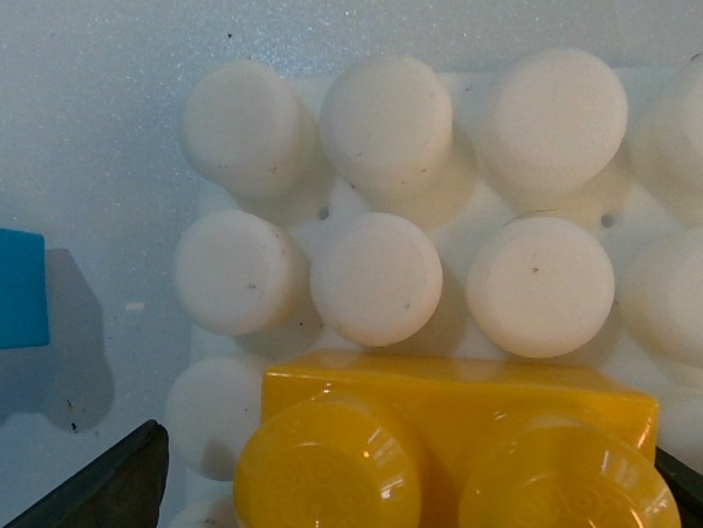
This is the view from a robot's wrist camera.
**Relative to my fingertips, how far to the side is the yellow block at column 507, row 472 (centimeters)? Tell me briefly.**
From here, 1.2 cm right.

